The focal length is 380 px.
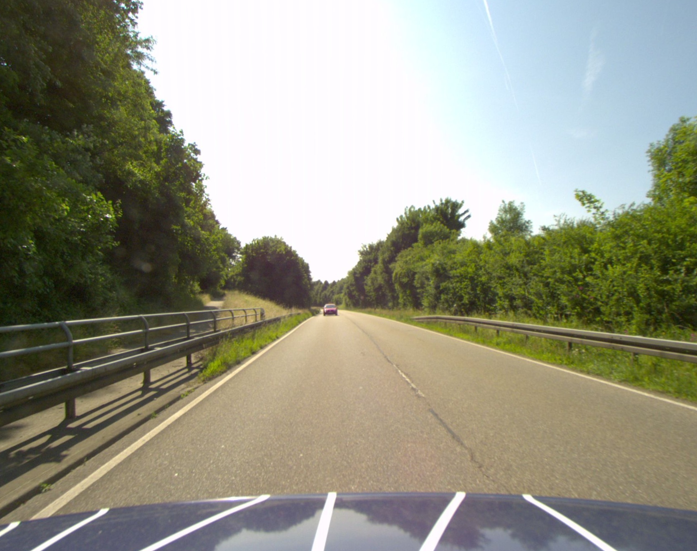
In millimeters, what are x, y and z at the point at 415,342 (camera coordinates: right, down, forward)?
(2531, 2575, 14426)

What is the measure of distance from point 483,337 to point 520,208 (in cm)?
1562

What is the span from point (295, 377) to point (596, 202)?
36.8 ft

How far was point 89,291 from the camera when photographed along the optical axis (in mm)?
11660

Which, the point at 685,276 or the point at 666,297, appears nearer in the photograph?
the point at 685,276

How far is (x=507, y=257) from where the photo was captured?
65.0 feet

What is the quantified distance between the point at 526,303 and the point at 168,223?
17.0 m

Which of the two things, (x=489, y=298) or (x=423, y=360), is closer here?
(x=423, y=360)

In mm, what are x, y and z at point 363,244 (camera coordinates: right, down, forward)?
(2664, -5727, 73604)

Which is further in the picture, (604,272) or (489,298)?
(489,298)

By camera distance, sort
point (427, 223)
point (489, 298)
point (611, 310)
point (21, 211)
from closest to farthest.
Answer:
point (21, 211) < point (611, 310) < point (489, 298) < point (427, 223)

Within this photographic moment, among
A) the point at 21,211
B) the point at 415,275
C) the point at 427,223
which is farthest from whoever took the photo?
the point at 427,223

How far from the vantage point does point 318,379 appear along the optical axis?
25.7ft

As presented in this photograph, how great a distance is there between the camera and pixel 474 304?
2104 cm

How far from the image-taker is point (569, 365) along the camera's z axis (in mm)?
8450

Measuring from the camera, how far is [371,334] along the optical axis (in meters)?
17.7

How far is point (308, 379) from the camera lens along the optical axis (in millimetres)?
7836

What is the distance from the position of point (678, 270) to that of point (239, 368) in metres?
12.0

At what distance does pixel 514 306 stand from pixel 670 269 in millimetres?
6650

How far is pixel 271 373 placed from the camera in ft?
27.9

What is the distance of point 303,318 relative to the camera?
103 ft

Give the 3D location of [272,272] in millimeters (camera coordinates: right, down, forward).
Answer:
(-10717, -247, 52483)

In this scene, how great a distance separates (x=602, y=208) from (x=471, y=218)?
31.8m
